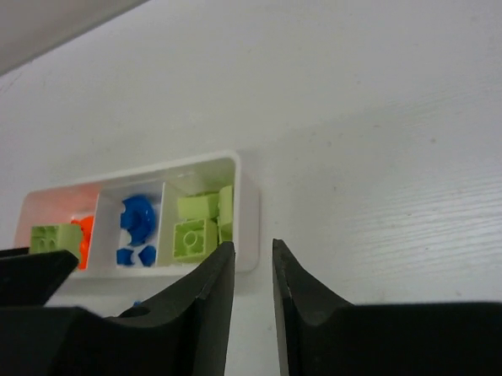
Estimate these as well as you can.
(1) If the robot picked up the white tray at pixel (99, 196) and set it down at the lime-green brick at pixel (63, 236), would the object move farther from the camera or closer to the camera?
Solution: closer
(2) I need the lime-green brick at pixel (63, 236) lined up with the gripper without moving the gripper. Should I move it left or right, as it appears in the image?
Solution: right
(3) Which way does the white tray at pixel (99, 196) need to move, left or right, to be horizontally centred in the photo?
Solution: right
